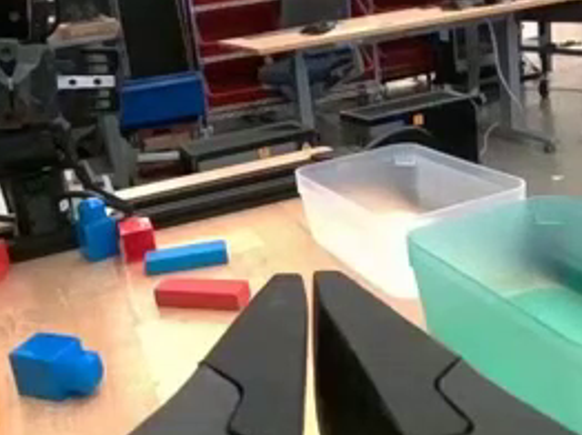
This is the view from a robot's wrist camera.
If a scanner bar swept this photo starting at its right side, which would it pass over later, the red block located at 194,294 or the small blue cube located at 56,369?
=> the small blue cube
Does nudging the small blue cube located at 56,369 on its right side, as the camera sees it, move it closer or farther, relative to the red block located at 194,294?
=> farther
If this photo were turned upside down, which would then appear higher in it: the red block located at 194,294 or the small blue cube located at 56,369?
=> the small blue cube
